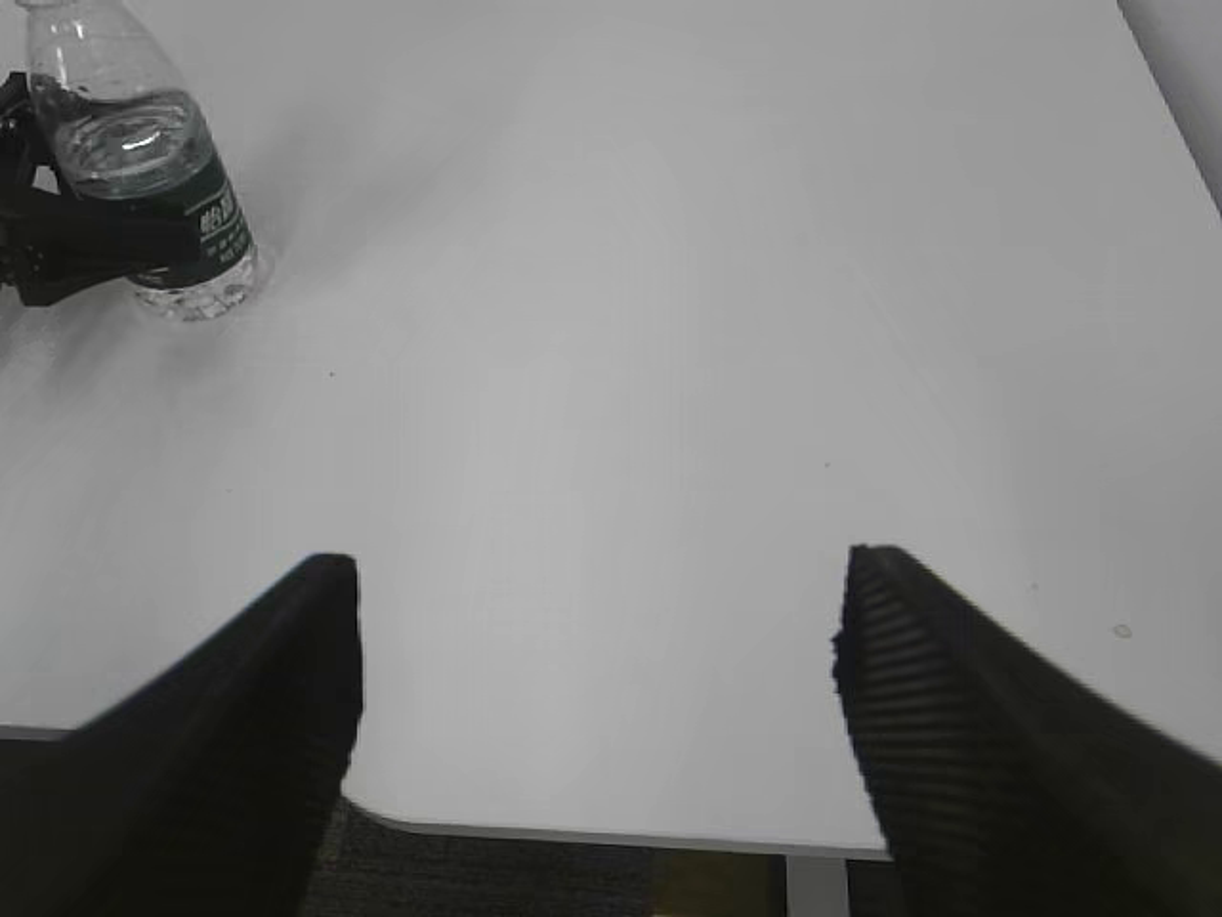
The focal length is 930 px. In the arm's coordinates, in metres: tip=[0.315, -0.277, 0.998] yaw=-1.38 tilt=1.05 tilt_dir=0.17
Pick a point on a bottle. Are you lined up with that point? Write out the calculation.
Bottle: at (117, 113)
Spot straight below the gripper: (572, 914)
Offset right in the image ≈ -0.182 m
Offset up in the image ≈ 0.267 m
Image right, in the arm's axes = (cos(yaw), sin(yaw)) = (cos(-1.38), sin(-1.38)) = (0.190, -0.982)
Image up, in the arm's axes = (-sin(yaw), cos(yaw)) = (0.982, 0.190)
Move = offset right · image right + offset up · image up = -0.182 · (0.190, -0.982) + 0.267 · (0.982, 0.190) = (0.228, 0.229) m
Goal = tip + move = (0.315, -0.277) + (0.228, 0.229) = (0.543, -0.048) m
Length of the move = √(0.228² + 0.229²) = 0.323 m
Lined up (within 0.02 m)? 0.323 ≥ 0.02, so no
